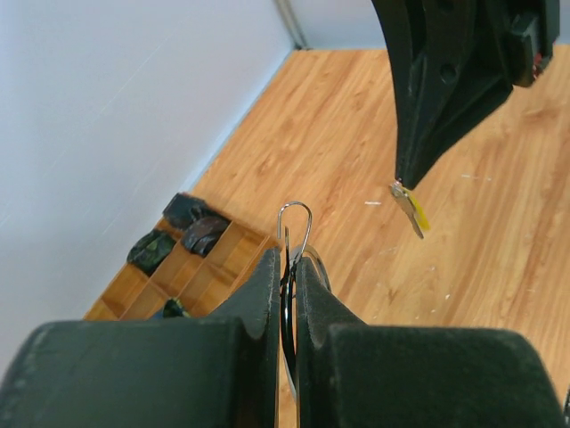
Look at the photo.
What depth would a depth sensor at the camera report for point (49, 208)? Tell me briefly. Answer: About 59.8 cm from the camera.
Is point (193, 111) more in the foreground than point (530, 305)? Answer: No.
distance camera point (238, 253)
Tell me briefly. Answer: Close to 62.3 cm.
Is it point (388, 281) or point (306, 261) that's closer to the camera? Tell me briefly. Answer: Point (306, 261), by the look of it.
